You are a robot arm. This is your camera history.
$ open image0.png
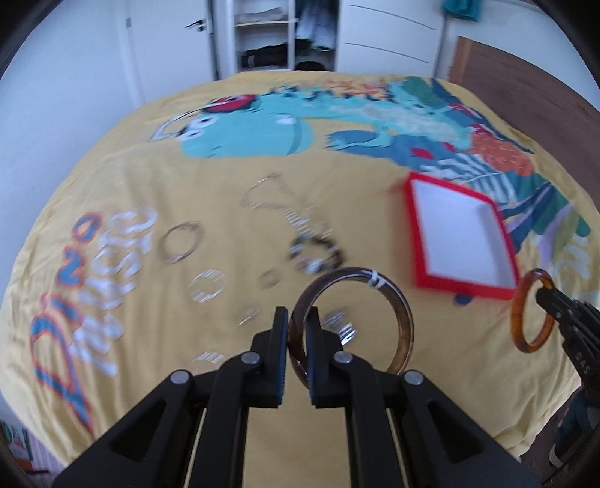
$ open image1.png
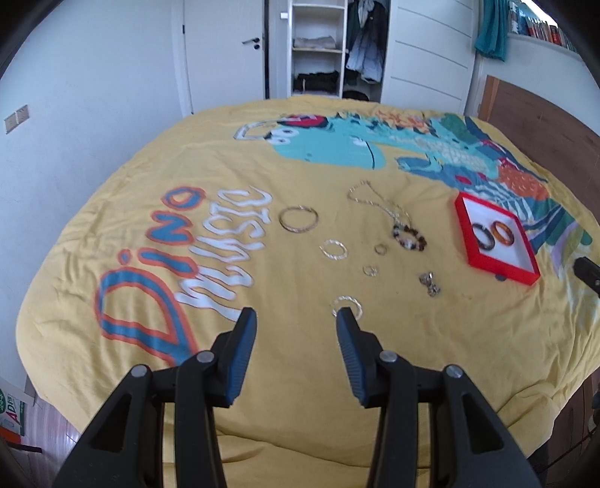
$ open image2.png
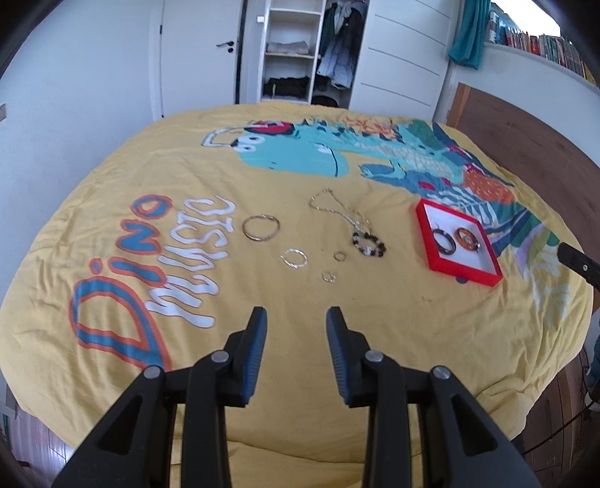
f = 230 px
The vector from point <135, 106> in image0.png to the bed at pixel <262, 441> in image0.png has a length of 262.8cm.
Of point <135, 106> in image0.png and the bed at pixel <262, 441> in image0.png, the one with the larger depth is point <135, 106> in image0.png.
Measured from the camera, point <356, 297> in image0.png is 26.6cm away.
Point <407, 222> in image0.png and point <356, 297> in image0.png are 15.7cm apart.
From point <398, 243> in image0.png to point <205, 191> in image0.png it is 32.4cm.
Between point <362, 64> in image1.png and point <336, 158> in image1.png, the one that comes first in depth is point <336, 158> in image1.png.
